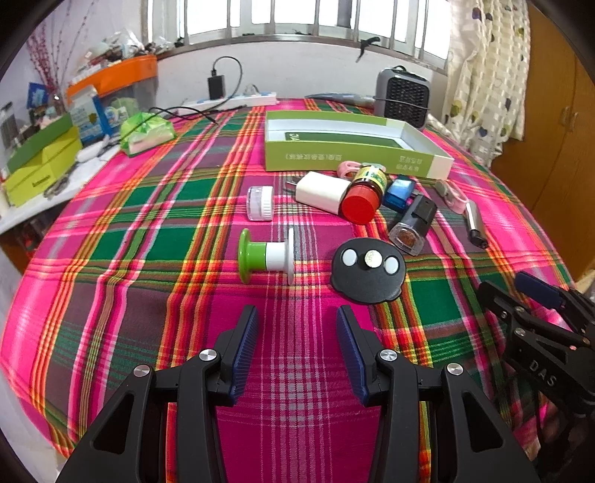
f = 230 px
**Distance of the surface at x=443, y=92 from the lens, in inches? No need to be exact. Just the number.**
24

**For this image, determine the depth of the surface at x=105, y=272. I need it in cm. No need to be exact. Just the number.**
14

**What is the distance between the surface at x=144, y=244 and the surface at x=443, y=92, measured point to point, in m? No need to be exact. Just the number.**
1.07

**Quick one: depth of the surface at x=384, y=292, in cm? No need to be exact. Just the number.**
13

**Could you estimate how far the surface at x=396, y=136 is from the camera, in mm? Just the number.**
340

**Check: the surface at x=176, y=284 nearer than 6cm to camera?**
No

